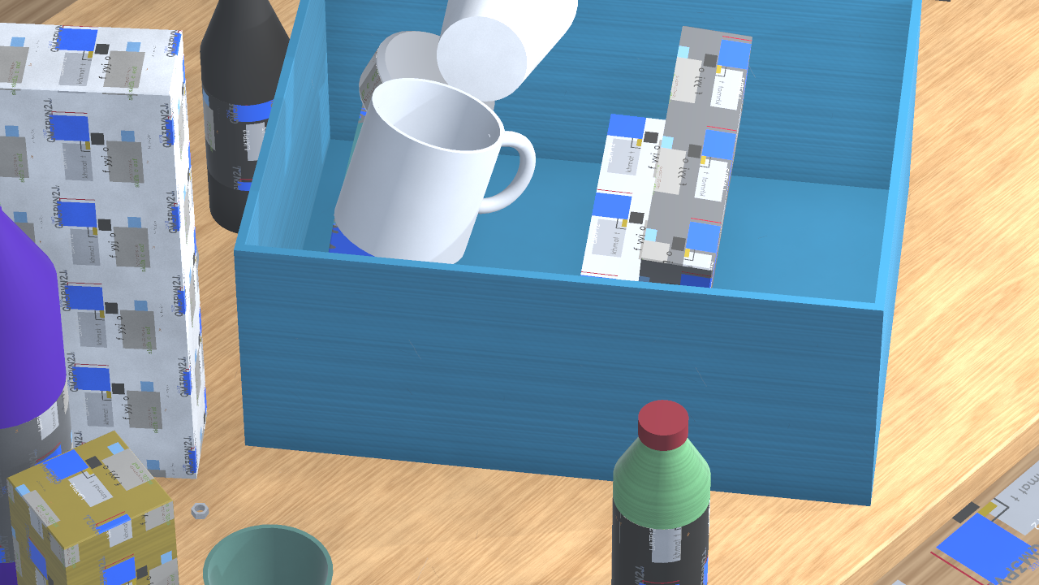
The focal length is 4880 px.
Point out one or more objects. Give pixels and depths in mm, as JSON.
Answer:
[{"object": "nut", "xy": [197, 508], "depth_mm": 3070}, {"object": "box", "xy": [696, 158], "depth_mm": 3043}]

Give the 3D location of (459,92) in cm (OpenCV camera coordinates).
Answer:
(-3.8, -12.6, 308.3)

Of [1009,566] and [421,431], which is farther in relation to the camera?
[1009,566]

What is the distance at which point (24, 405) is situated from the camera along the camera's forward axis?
2.900 metres

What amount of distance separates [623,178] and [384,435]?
24.1cm

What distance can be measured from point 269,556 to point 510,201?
29.8 centimetres

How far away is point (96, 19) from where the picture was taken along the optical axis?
3.419 metres

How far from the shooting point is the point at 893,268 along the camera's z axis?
308.4cm

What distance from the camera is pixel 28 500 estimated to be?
2896 mm

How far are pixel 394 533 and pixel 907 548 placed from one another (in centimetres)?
32.3

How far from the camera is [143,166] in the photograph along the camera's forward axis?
9.547 feet

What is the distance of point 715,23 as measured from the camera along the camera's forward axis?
320.5cm

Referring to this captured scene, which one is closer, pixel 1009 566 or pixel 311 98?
pixel 311 98

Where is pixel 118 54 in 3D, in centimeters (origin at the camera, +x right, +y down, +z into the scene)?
(-23.8, -14.1, 289.6)

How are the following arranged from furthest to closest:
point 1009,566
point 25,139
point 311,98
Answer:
point 1009,566
point 311,98
point 25,139

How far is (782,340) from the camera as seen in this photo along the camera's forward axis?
2.985 meters

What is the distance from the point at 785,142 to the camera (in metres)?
3.267

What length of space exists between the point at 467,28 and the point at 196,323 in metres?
0.255
